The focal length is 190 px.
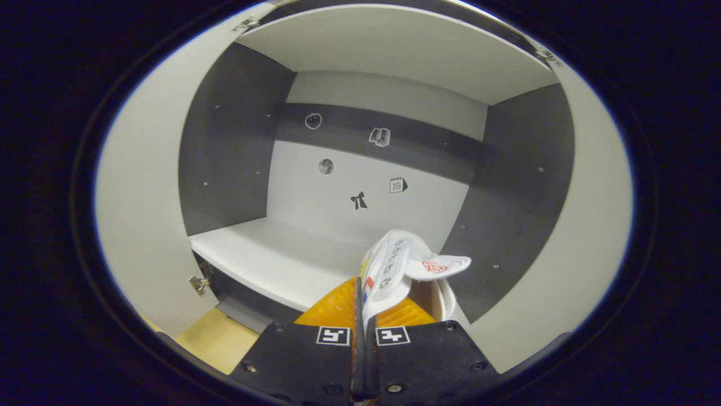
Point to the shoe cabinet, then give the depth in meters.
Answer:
(226, 151), 0.253 meters

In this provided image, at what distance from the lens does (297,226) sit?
0.475 metres

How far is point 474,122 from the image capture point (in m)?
0.316

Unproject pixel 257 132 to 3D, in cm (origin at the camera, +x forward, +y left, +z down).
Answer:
(32.4, 23.3, -19.0)

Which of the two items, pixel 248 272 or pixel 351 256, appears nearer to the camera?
pixel 248 272

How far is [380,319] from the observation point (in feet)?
0.272

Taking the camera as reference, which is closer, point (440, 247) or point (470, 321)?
point (470, 321)

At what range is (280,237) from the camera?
1.236 feet

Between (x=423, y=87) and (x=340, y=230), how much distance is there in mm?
462

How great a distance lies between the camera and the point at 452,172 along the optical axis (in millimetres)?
367

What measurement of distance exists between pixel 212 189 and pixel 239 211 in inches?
4.59

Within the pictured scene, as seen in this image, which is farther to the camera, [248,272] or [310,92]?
[310,92]

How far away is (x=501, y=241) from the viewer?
187 millimetres

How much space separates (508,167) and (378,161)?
0.272 metres

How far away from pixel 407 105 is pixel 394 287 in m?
0.405

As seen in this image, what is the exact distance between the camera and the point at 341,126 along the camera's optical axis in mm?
378

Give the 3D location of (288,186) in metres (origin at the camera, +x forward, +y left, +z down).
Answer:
(0.446, 0.192, -0.061)

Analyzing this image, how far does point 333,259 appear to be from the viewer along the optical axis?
1.151ft
